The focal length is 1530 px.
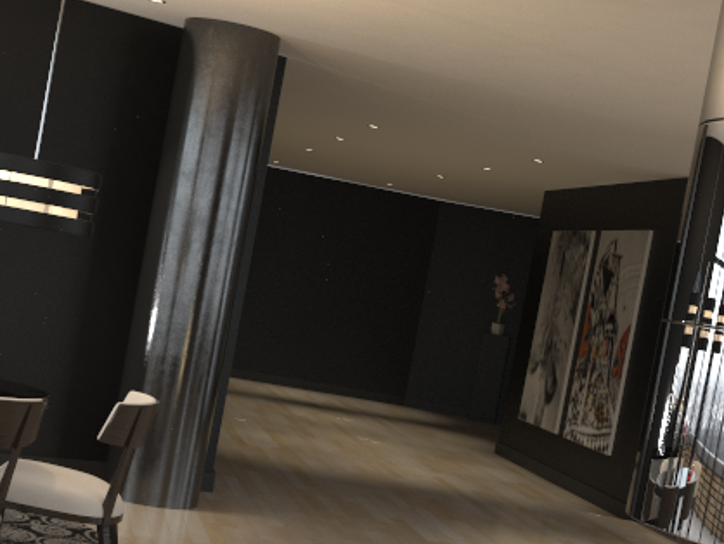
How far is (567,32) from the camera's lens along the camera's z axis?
23.1 ft

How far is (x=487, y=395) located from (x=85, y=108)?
11.5 metres

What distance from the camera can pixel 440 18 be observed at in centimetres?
728

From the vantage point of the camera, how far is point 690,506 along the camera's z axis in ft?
13.8

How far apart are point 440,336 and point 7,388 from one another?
14.1 m

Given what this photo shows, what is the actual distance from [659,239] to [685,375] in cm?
812

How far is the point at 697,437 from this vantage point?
4.22 m

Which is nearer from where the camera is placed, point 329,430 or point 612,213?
point 612,213

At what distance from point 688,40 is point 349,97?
4.58 metres

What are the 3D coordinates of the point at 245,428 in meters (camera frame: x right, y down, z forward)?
(-1.04, 1.40, 13.60)

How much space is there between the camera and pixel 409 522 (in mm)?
9708

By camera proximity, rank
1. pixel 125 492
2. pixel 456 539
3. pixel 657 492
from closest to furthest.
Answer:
1. pixel 657 492
2. pixel 125 492
3. pixel 456 539

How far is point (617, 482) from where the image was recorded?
12165mm

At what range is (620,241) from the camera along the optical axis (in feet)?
42.8

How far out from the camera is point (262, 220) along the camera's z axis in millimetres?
19574

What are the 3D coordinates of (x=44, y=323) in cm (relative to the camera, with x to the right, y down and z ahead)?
(-182, 30, 883)

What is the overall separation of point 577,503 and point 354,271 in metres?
7.84

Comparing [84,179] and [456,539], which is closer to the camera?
[84,179]

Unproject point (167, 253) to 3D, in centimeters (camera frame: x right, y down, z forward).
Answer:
(-108, -10, 859)

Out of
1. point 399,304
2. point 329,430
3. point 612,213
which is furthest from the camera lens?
point 399,304

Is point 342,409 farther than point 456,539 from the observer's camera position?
Yes

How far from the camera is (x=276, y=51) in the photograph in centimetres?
879

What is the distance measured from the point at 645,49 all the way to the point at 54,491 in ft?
10.9
